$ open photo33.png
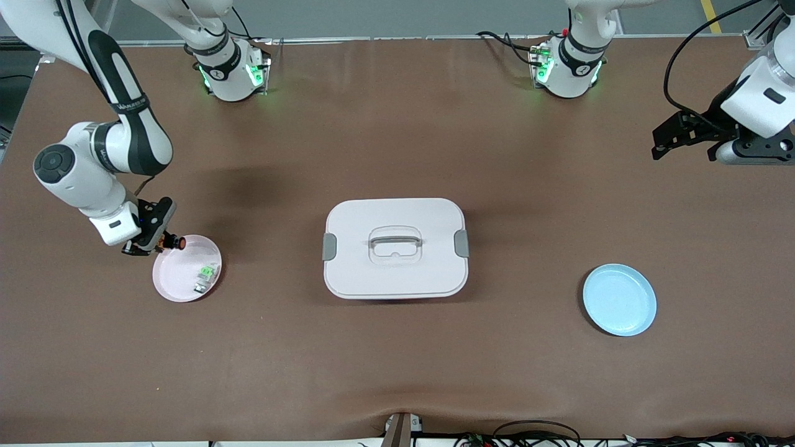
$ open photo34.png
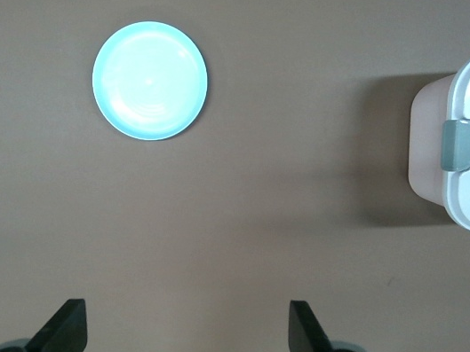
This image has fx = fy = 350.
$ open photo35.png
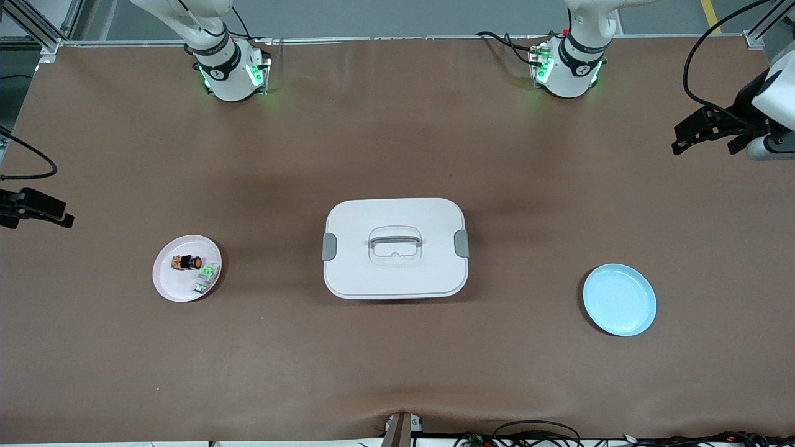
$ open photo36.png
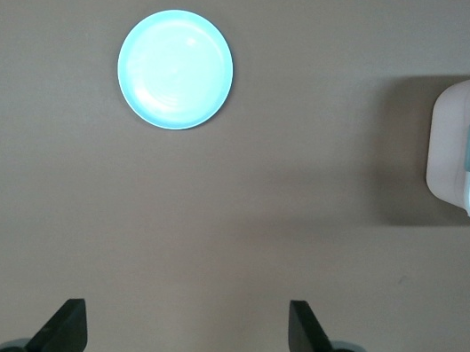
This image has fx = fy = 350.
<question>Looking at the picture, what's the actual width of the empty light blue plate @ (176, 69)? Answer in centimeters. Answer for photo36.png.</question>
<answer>~18.6 cm</answer>
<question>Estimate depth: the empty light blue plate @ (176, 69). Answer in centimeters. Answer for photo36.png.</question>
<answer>~56.0 cm</answer>
